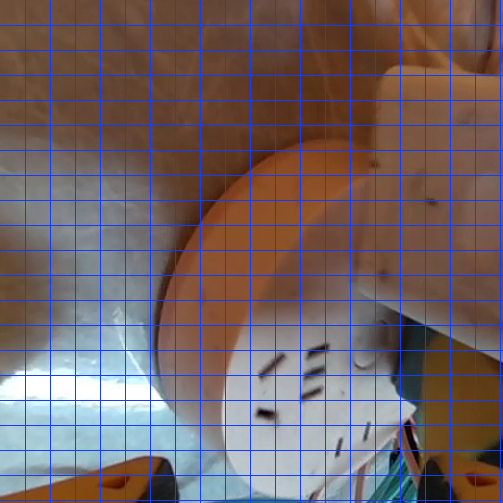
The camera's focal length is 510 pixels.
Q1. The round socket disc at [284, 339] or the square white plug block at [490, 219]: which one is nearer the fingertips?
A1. the round socket disc

